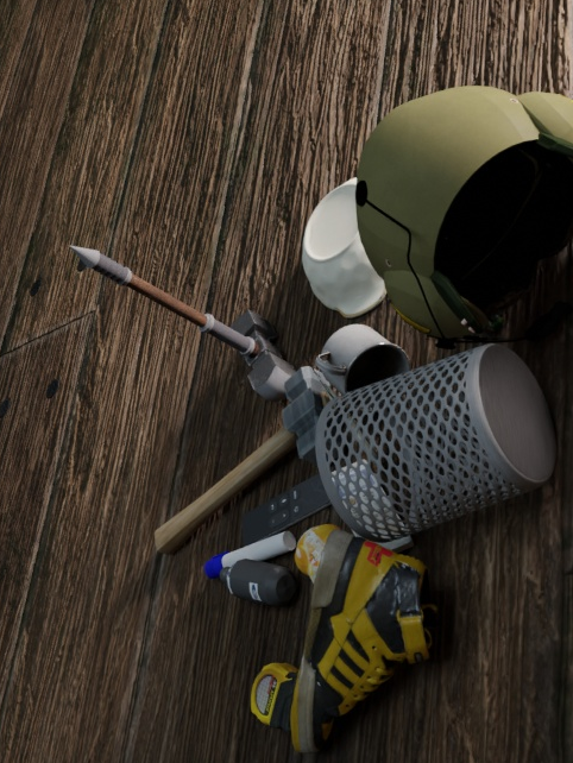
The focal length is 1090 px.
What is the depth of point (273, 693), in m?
1.13
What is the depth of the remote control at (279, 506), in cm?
128.5
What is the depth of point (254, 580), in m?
1.22
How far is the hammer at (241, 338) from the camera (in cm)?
131.4
